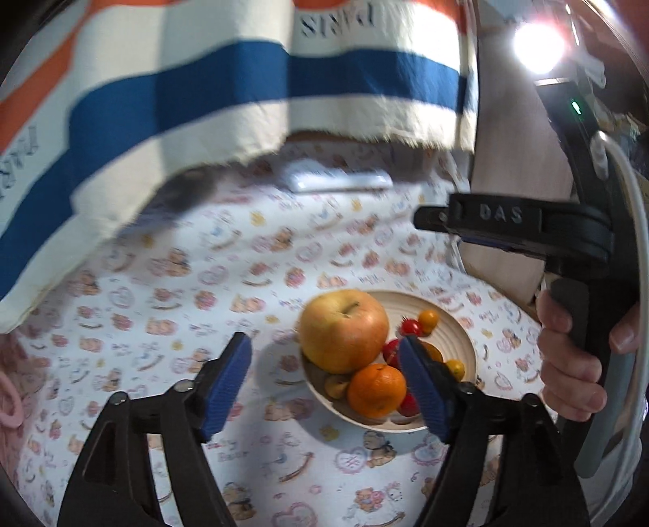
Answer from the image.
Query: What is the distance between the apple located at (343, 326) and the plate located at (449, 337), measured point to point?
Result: ~0.159 meters
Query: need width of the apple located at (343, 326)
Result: ~0.082 meters
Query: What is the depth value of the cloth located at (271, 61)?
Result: ~0.159 meters
